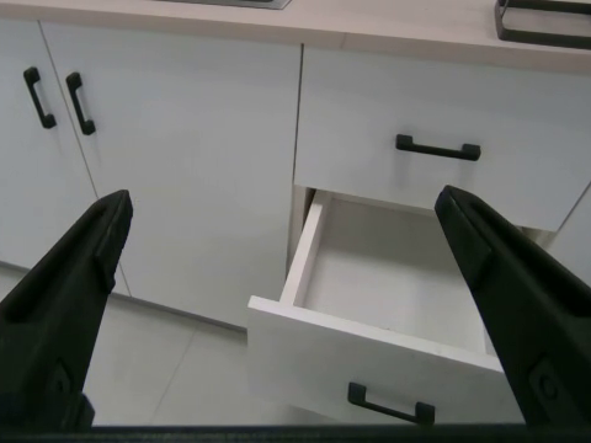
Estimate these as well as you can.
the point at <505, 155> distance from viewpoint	53 centimeters
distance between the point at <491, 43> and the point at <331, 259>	42 centimeters
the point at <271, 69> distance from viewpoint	52 centimeters
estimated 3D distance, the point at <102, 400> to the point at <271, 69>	80 centimeters
